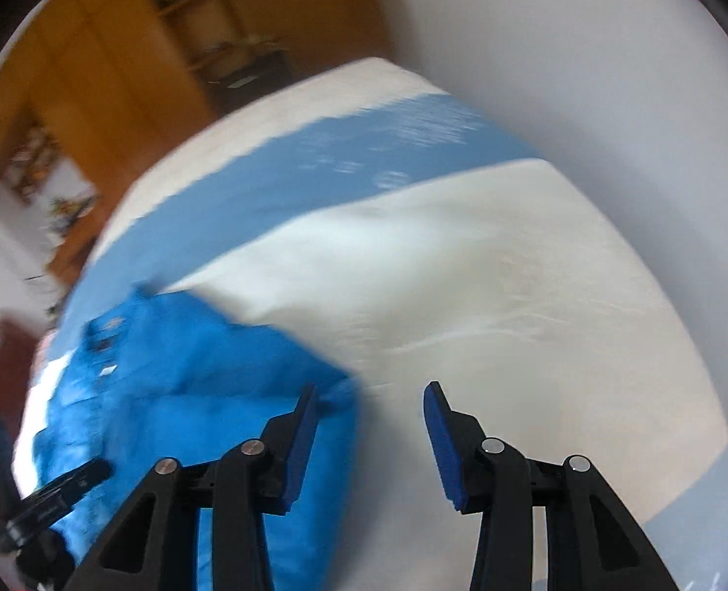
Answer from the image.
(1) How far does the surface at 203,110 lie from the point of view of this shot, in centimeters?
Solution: About 142.5 centimeters
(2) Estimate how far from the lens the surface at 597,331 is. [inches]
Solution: About 6.1 inches
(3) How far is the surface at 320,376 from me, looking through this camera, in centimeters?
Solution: About 18.8 centimeters
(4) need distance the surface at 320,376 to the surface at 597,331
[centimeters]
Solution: About 18.8 centimeters
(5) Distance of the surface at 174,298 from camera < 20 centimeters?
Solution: No
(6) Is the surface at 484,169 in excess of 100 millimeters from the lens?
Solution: Yes
